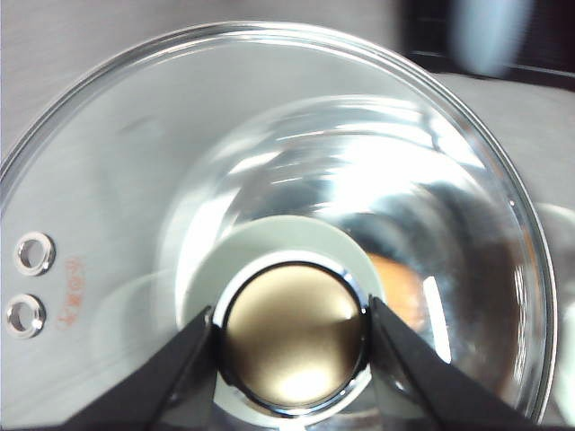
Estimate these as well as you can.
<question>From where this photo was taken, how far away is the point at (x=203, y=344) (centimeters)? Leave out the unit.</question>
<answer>10.0</answer>
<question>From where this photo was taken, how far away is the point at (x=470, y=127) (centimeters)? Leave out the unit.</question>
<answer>18.4</answer>
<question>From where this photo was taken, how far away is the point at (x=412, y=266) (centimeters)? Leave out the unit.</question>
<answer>26.4</answer>
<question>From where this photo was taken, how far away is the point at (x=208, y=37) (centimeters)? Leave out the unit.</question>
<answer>16.9</answer>
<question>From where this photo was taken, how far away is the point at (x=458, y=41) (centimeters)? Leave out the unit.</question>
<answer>35.3</answer>
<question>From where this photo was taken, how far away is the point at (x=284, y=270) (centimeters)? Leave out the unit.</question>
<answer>11.2</answer>
